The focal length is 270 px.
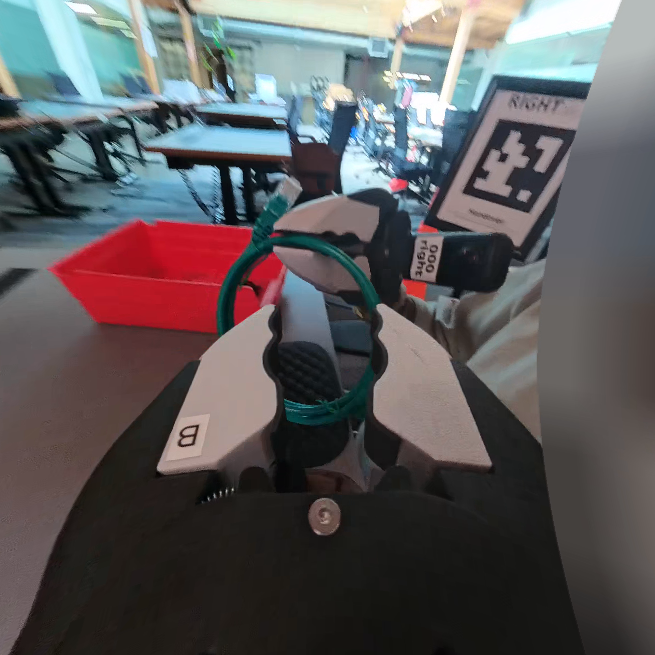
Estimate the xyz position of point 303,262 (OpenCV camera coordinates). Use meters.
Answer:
(-0.014, -0.039, 0.164)

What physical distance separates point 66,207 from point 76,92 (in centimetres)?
218.2

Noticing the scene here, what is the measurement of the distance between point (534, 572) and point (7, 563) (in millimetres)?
370

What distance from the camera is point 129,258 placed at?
50.7 cm

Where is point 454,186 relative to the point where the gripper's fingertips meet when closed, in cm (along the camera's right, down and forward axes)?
(30.0, -32.3, 50.3)

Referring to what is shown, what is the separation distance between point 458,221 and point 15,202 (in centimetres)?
402.7

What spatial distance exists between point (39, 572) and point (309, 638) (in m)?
0.325

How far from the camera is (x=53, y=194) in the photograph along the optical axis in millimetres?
2530

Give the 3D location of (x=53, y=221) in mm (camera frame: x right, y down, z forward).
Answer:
(-2417, -937, 2423)

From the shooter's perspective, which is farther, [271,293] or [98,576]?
[271,293]

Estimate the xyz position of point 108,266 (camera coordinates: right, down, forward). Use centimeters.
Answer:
(-36.9, -10.3, 46.4)

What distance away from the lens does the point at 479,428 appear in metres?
0.069

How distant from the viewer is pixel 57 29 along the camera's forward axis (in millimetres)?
4044

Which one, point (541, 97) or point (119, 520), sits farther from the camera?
point (541, 97)

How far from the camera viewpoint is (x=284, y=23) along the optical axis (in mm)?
4853

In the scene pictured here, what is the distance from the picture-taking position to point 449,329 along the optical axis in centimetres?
39.3

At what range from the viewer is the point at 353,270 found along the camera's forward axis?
5.98 inches

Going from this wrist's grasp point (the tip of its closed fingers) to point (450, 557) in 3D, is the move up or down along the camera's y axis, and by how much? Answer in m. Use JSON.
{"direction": "down", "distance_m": 0.047}

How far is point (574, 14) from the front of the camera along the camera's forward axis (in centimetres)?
393.9

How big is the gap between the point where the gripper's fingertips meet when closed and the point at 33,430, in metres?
0.383

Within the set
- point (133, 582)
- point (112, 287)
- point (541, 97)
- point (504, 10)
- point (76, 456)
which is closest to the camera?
point (133, 582)

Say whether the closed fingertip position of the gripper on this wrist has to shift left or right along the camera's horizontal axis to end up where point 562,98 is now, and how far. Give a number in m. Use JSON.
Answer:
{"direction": "right", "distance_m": 0.439}

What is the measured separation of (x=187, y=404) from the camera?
7.6 centimetres

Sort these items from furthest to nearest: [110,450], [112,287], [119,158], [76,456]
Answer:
[119,158] → [112,287] → [76,456] → [110,450]

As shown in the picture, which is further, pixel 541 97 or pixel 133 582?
pixel 541 97

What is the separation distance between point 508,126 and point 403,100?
535.8cm

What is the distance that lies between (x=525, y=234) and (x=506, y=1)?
22.764 ft
